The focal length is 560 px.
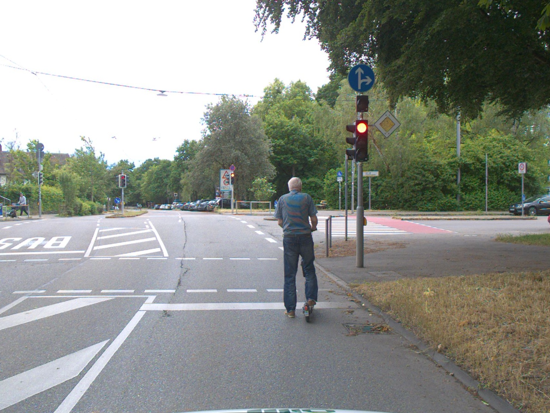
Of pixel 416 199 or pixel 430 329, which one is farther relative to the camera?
pixel 416 199

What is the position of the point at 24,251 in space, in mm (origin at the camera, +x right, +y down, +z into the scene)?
(-7149, 1220, 15693)

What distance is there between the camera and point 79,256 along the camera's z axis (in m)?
14.2

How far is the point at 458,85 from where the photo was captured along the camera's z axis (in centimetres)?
1609

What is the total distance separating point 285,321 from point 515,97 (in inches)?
547

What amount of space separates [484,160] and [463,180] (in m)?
2.04

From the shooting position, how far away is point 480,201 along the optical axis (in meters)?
43.4

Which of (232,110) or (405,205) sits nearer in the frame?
(405,205)

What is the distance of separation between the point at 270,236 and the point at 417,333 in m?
15.1

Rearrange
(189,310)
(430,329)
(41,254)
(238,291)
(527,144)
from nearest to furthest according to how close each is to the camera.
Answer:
1. (430,329)
2. (189,310)
3. (238,291)
4. (41,254)
5. (527,144)

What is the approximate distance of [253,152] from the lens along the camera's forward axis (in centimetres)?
5146

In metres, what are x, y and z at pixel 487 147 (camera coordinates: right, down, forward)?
(16.80, -4.45, 44.18)

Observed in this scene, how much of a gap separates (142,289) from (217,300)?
1706mm

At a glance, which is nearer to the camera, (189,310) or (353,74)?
(189,310)

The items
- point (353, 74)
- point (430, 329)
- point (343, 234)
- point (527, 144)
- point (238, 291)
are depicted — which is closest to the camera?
point (430, 329)

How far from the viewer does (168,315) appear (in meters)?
7.44

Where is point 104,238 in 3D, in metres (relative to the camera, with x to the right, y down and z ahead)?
(-6.11, 1.08, 19.74)

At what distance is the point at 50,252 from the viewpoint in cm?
1555

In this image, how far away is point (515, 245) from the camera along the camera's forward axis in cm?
1600

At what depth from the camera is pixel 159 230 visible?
75.6ft

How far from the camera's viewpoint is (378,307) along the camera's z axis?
7.83 m

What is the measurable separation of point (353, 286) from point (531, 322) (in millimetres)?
4153

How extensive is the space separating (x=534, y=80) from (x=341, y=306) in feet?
39.6
